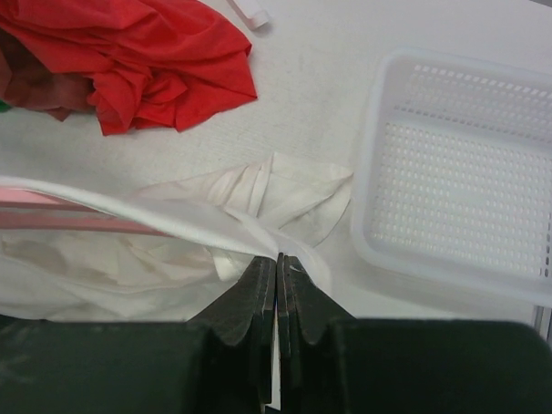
**Question:** which of the spot at pixel <59, 46> and the spot at pixel <417, 191> does the camera see from farther away
**Answer:** The spot at pixel <417, 191>.

**Question:** Kindly provide the distance between the spot at pixel <536, 143> and the spot at pixel <42, 344>.
**Answer:** 0.627 m.

**Question:** Find the distance between the spot at pixel <420, 294> and the camera.
**Answer:** 0.460 m.

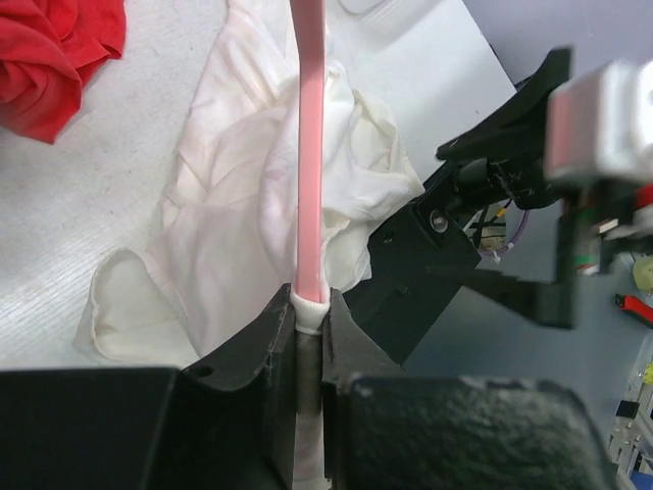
**Question:** which of the spot at pixel <141, 84> and the spot at pixel <60, 71> does the camera see from farther away
**Answer:** The spot at pixel <141, 84>.

**Question:** Kindly provide the distance between the spot at pixel <538, 198> and the spot at pixel <141, 84>.
**Answer:** 0.418 m.

**Question:** Find the distance between the spot at pixel <360, 265> and the camera.
**Answer:** 0.418 m.

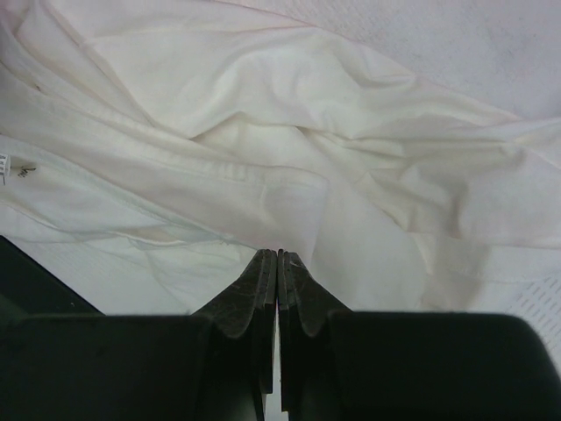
**Question:** which of the spot at pixel <278, 300> and the spot at pixel <24, 209> does the camera see from farther away
**Answer:** The spot at pixel <24, 209>.

**Question:** Kindly provide the distance between the spot at pixel <521, 274> and the spot at pixel <24, 209>.
**Answer:** 0.331 m.

**Question:** Find the distance between the spot at pixel <237, 88> and the camera.
**Answer:** 0.235 m.

